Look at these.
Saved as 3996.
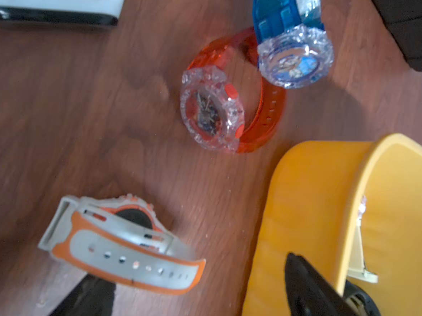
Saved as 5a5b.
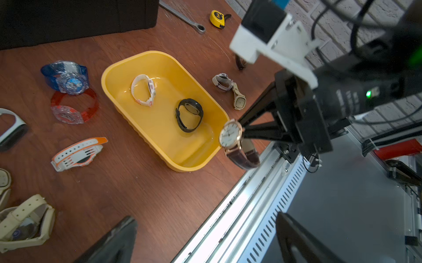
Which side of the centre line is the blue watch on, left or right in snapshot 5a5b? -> left
